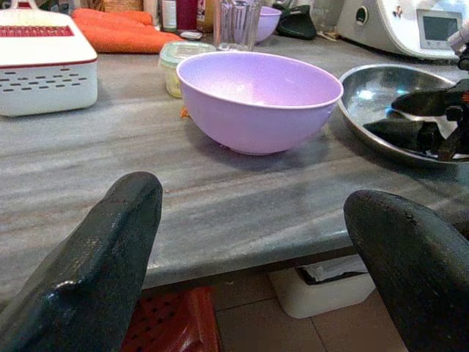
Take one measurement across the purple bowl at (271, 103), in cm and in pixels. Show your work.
Physical size ~ 11.7 cm
Endpoints: (184, 103), (335, 103)
Apparent size = 335 - 184 = 151 px
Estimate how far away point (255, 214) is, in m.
0.196
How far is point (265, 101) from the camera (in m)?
0.318
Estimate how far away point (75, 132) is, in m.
0.258
